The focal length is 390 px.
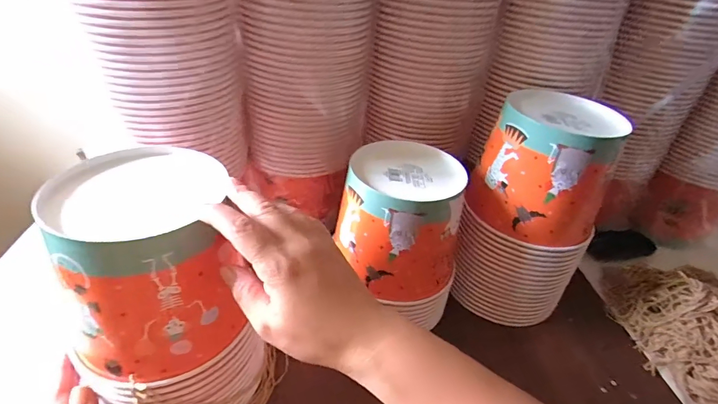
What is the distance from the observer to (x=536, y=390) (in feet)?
1.59

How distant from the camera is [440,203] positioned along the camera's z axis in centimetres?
40.1

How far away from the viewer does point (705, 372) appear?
1.548ft

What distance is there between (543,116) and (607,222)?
43.3cm

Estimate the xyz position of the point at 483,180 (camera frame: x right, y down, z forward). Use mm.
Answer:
(151, -26, 477)

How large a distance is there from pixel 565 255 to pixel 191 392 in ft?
1.36

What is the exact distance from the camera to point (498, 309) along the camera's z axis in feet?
1.68

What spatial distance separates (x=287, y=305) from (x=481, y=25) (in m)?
0.41

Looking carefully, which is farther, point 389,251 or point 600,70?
point 600,70

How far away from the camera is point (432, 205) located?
0.40m

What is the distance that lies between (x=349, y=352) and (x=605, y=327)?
0.46 metres

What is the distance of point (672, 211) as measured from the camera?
28.36 inches

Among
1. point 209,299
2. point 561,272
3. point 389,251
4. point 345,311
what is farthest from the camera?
point 561,272

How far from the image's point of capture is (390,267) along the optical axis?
0.43 meters

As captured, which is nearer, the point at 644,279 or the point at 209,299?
the point at 209,299

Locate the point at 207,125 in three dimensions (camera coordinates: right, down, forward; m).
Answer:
(-0.168, -0.084, 0.434)

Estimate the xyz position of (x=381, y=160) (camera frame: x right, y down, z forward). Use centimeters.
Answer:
(2.7, -4.9, 46.2)

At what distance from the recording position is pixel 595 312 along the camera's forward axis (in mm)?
568

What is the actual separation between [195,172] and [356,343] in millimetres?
195

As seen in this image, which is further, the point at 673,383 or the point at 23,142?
the point at 23,142

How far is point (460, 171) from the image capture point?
0.45 m

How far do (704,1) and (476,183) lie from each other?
1.123 feet

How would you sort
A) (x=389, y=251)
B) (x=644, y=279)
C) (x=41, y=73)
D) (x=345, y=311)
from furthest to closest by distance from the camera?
(x=41, y=73) → (x=644, y=279) → (x=389, y=251) → (x=345, y=311)
